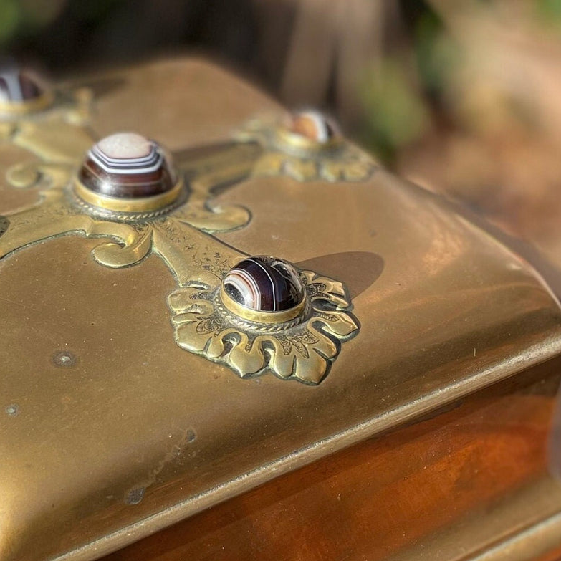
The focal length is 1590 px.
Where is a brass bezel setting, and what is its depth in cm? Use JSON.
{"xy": [129, 203], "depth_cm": 35.4}
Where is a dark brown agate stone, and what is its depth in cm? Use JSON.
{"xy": [127, 168], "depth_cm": 35.4}
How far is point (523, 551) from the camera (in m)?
0.38
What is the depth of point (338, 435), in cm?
32.4
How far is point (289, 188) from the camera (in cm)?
37.1
